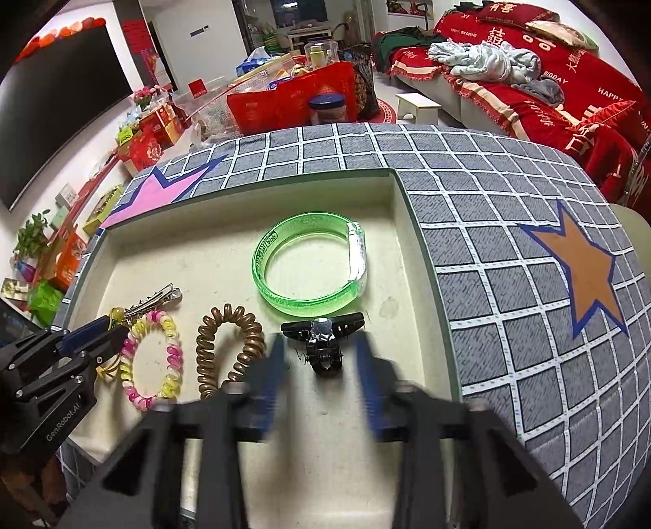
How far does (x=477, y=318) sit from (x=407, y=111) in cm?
162.0

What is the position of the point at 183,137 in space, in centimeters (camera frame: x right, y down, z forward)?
(-133.6, -139.5, 192.6)

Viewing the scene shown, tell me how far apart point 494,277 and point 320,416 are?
0.466 ft

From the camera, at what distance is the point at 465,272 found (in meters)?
0.147

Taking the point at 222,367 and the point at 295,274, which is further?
the point at 295,274

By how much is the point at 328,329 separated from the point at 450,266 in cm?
9.6

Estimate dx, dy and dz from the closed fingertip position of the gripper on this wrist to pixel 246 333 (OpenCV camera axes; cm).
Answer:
(-4.1, -0.6, 0.4)

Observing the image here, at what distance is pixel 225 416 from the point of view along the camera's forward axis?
0.062 m

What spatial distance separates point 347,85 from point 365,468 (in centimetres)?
75.1

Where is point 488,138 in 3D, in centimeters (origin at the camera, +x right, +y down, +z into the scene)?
(22.0, -18.1, 23.3)

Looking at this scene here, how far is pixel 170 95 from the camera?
6.226ft

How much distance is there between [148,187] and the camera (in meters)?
0.289

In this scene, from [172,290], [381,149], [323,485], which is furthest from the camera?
[381,149]

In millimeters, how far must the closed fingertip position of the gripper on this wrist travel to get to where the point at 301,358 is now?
13

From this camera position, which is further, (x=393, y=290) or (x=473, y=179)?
(x=473, y=179)

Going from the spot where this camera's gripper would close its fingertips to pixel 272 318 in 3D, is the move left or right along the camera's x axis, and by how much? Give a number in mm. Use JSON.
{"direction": "left", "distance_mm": 29}

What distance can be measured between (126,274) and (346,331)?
0.219 meters

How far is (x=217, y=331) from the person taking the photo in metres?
0.147

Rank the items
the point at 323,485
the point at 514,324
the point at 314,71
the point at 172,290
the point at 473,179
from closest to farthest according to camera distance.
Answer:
the point at 323,485, the point at 514,324, the point at 172,290, the point at 473,179, the point at 314,71

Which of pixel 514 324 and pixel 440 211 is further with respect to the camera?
pixel 440 211

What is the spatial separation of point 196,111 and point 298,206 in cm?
53.7

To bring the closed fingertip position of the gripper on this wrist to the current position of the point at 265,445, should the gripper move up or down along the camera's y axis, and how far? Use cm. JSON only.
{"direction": "down", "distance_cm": 5.1}

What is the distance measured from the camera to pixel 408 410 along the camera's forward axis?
0.069 m

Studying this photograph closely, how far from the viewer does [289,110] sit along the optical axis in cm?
50.0

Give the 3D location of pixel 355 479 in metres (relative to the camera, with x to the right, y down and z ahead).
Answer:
(0.018, 0.099, 0.094)

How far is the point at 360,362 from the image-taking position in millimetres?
100

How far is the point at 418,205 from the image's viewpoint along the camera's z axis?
0.185 meters
